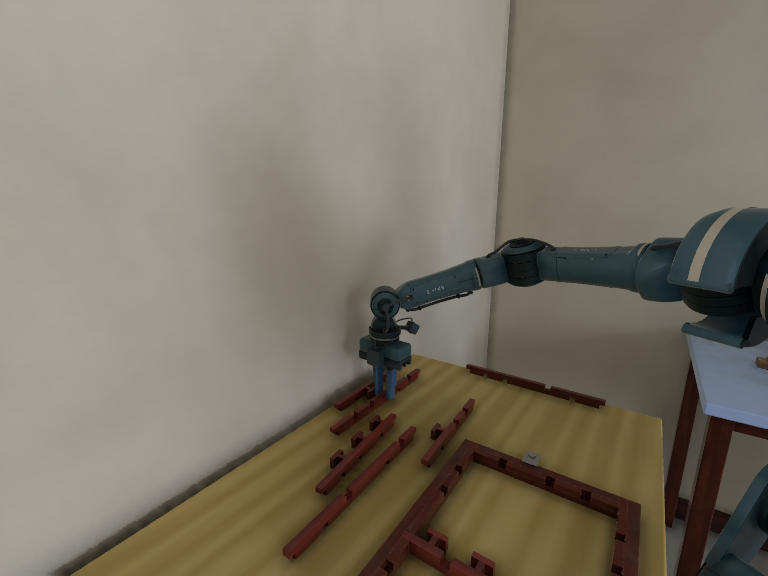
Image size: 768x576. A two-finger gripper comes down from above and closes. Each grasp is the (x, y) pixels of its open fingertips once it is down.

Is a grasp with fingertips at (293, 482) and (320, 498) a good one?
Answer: No

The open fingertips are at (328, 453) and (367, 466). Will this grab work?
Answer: Yes

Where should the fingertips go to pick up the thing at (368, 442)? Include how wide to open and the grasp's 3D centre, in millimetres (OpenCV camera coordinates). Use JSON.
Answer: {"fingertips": [[344, 446], [369, 456]], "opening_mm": 55, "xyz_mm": [-49, 293, 680]}

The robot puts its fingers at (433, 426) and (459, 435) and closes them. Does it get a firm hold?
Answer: Yes

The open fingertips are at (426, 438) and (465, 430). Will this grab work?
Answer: Yes

